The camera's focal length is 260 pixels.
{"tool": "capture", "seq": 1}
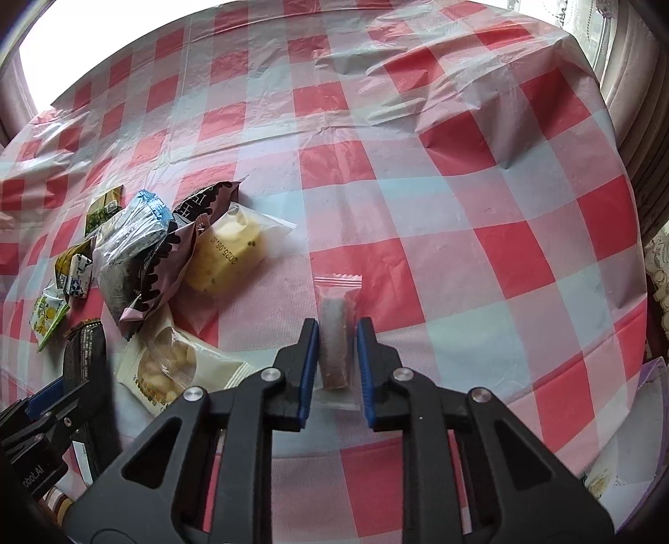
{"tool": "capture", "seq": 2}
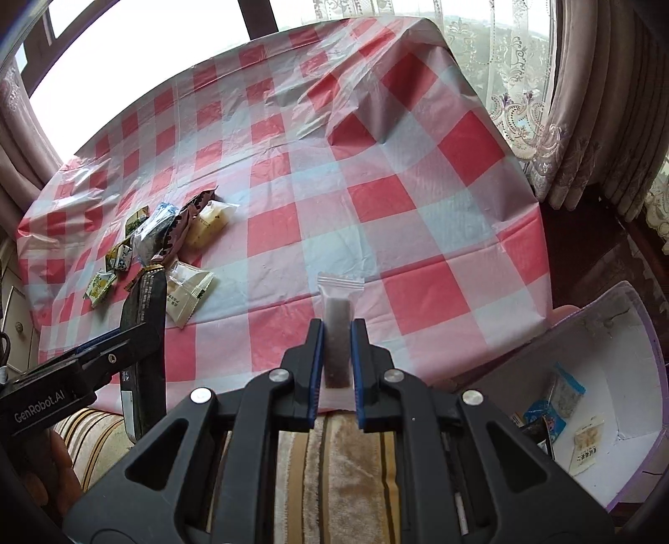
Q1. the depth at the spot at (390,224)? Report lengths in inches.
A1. About 9.0 inches from the camera.

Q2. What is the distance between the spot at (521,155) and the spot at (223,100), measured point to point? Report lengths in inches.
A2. Approximately 44.8 inches.

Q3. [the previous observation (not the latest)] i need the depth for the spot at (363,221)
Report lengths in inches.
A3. Looks like 6.5 inches.

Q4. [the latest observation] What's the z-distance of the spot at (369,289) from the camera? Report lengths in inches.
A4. The spot at (369,289) sits about 7.8 inches away.

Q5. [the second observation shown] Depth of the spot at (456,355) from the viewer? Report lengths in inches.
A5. I'd say 6.0 inches.

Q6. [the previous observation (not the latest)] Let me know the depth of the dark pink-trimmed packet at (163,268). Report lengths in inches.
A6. Roughly 4.4 inches.

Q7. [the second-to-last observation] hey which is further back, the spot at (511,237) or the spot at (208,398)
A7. The spot at (511,237) is further.

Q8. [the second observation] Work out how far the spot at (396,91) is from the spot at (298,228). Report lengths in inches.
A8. About 7.6 inches, straight-line.

